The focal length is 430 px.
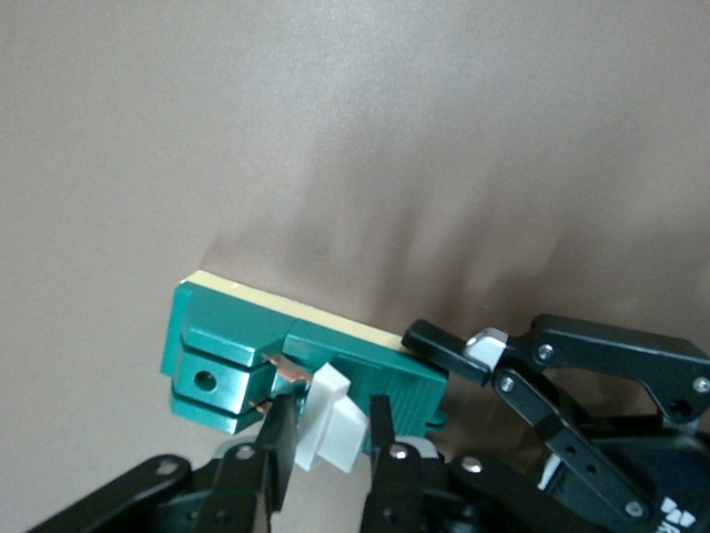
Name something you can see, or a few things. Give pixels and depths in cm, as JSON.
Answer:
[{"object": "white lever", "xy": [330, 422], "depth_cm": 15.6}]

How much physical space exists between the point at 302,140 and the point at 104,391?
0.530ft

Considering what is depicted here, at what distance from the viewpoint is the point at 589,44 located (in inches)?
6.28

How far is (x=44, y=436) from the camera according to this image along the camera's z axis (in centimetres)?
22.7

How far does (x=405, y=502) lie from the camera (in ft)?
0.297

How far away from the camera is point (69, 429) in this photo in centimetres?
22.5

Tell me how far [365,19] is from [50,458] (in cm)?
26.9

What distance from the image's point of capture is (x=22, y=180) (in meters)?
0.193

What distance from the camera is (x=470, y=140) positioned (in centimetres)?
17.2

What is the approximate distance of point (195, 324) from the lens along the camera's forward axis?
0.154 meters

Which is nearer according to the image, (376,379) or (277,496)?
(277,496)

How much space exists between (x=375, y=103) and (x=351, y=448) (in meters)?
0.132

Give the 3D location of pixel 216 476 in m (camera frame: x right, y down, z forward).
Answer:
(-0.036, 0.053, 0.109)

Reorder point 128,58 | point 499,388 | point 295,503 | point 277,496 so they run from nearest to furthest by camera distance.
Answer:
point 277,496 < point 499,388 < point 128,58 < point 295,503

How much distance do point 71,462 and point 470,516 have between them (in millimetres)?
227

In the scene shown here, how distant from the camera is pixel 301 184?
0.598 ft

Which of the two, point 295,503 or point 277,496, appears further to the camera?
point 295,503

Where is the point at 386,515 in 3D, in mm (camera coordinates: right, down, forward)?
(6, 50, 86)
